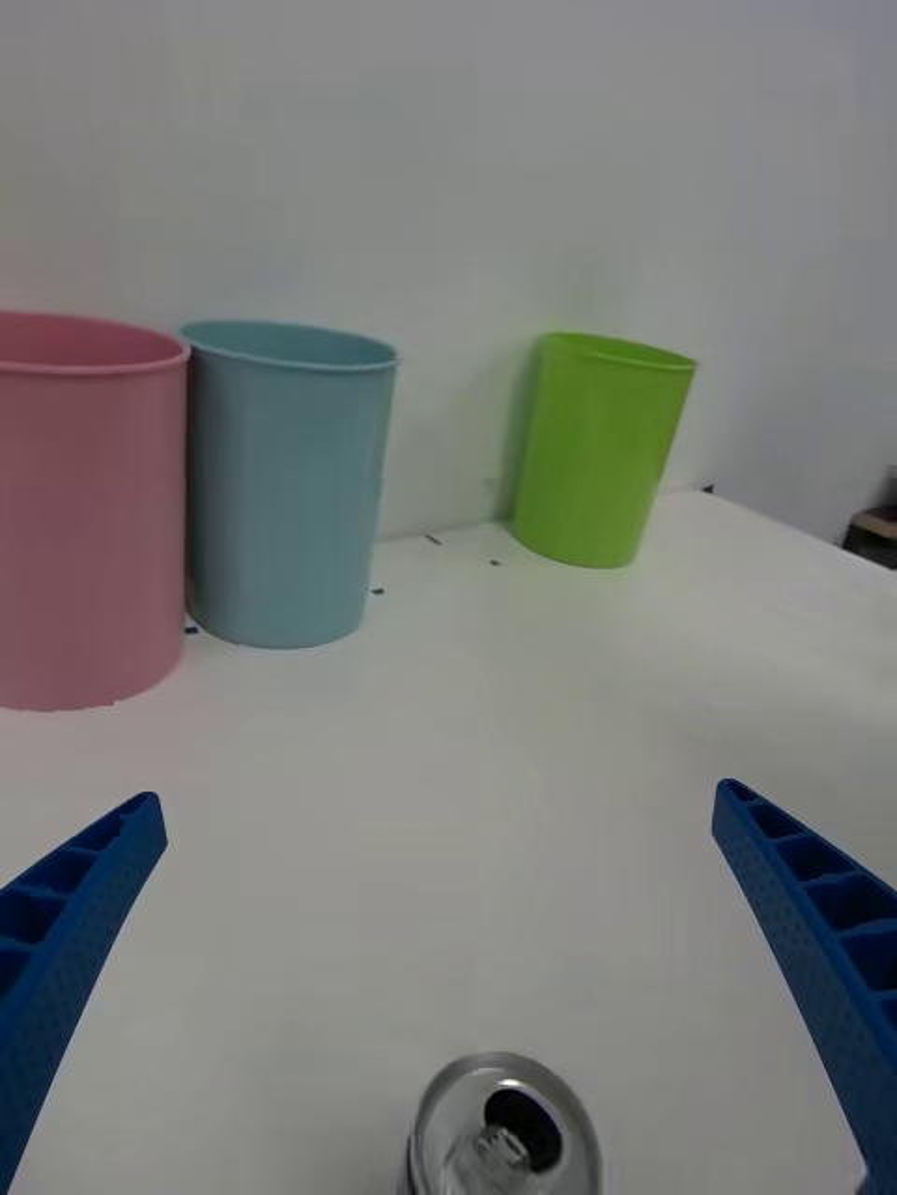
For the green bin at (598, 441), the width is 5.7 in.
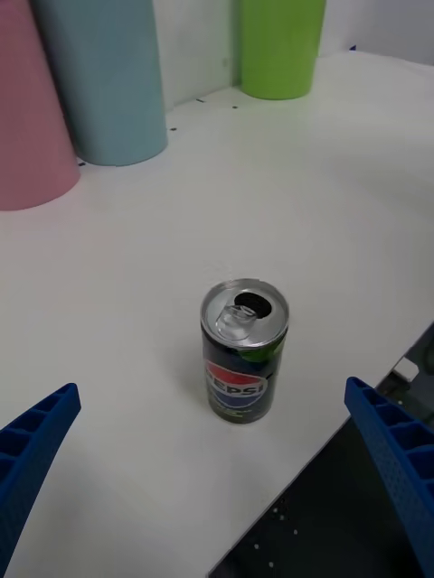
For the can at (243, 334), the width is 1.8 in.
